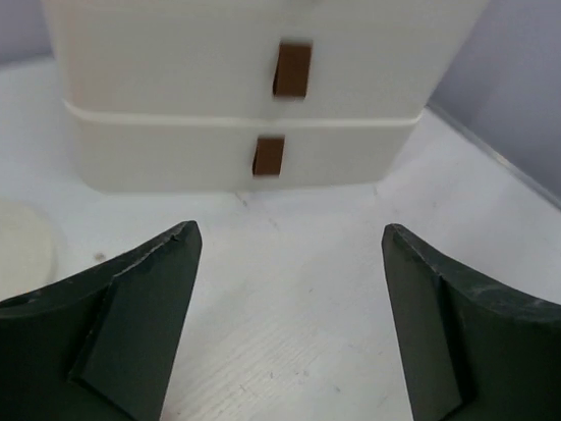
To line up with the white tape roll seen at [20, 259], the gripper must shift left.
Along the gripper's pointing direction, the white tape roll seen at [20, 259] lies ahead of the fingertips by 3.8 cm.
